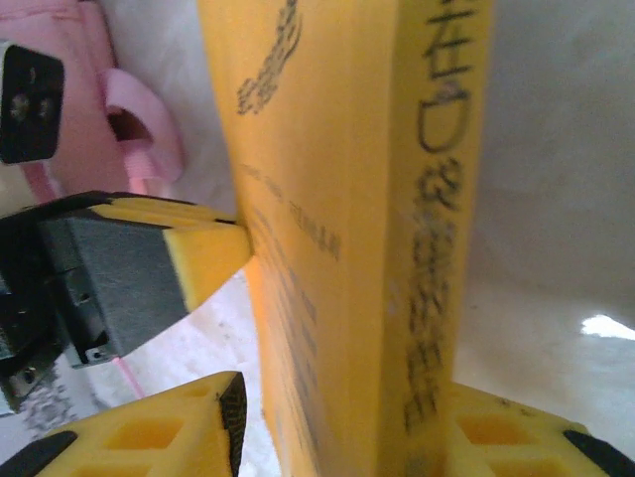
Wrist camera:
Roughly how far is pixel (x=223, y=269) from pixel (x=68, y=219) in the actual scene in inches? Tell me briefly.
Roughly 2.3in in a straight line.
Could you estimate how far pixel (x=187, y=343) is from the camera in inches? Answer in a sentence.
It's 12.4in away.
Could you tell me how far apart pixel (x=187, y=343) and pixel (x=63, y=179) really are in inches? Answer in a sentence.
I get 6.5in.
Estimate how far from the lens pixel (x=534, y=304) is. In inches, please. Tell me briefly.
Roughly 4.3in from the viewpoint.
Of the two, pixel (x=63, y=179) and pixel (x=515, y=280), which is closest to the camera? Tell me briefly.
Pixel (x=515, y=280), I think.
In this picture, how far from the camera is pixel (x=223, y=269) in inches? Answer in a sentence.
That's 6.3in.
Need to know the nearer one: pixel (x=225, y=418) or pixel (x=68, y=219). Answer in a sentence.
I'd say pixel (x=225, y=418).
